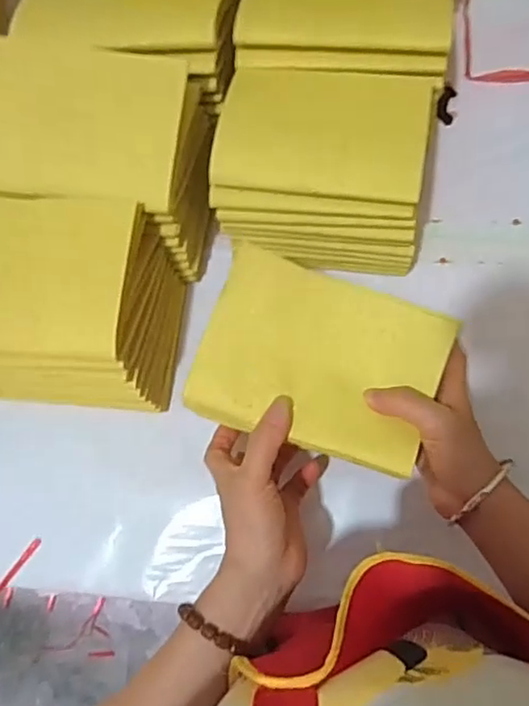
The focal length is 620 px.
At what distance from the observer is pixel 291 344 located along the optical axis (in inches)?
16.34

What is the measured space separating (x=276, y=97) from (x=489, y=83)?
220 mm

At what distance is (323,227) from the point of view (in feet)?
1.56

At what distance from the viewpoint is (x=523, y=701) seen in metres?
0.22

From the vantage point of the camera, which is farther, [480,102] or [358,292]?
[480,102]

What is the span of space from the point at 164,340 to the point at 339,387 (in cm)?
17.1

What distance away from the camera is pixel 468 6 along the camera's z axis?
0.59 metres

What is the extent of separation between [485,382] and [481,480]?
144 millimetres

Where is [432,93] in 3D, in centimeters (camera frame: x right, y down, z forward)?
(13.2, -19.8, 47.4)

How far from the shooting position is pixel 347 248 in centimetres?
48.3

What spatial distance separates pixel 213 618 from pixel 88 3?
49.7 cm

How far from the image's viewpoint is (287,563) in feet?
1.25

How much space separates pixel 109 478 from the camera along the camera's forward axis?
798 millimetres

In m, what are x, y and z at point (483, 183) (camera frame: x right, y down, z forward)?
(0.200, -0.151, 0.549)

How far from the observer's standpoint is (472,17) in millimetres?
583

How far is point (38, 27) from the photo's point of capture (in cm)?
52.2

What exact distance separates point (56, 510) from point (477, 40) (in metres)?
0.68

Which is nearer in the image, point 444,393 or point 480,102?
point 444,393

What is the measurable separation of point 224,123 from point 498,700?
413mm

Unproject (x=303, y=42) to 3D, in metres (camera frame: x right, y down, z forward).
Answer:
(0.034, -0.243, 0.497)
